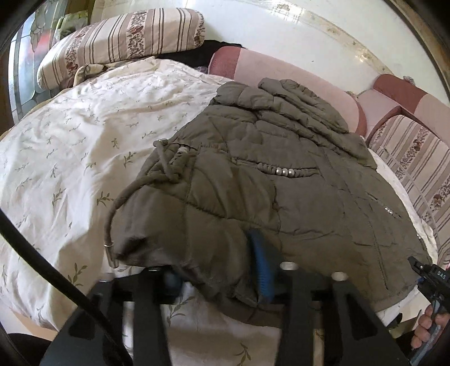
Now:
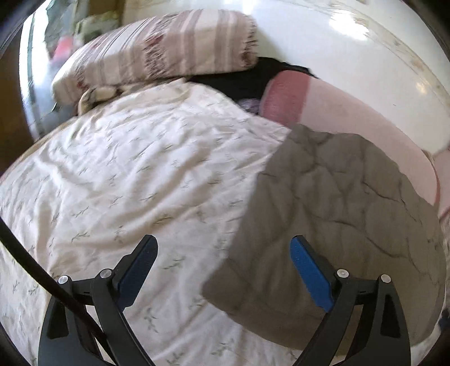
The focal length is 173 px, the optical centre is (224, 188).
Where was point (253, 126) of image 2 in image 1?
[205, 79]
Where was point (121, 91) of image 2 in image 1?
[107, 67]
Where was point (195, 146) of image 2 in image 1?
[174, 86]
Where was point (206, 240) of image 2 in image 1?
[194, 110]
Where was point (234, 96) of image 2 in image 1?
[190, 65]
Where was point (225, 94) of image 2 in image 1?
[184, 63]
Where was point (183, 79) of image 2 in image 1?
[153, 57]
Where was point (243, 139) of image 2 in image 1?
[200, 84]
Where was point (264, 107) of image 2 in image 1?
[211, 69]
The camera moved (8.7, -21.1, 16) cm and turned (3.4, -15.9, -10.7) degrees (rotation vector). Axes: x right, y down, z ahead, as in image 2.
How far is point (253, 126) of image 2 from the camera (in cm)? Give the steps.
Same point in image 1: (205, 79)
Lens distortion: too large to triangulate
Estimated depth ~ 39.1 cm
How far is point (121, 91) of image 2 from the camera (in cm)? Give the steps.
Same point in image 1: (107, 67)
Lens distortion: too large to triangulate
Estimated depth ~ 40.0 cm
